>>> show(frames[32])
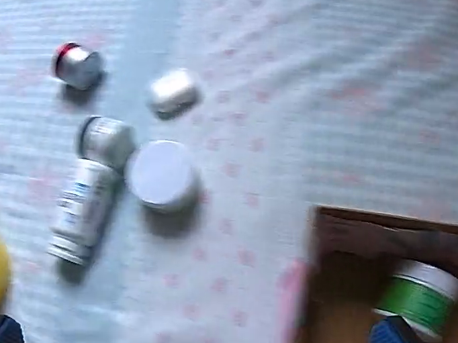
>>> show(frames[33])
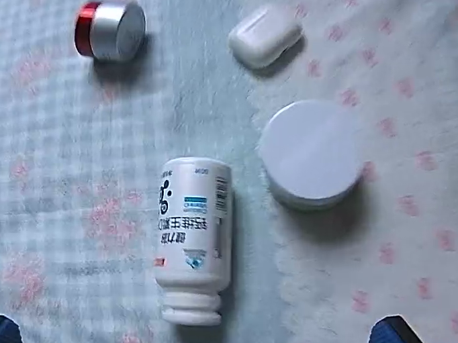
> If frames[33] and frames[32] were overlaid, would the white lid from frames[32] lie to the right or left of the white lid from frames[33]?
Left.
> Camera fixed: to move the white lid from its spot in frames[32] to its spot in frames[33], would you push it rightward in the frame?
Yes.
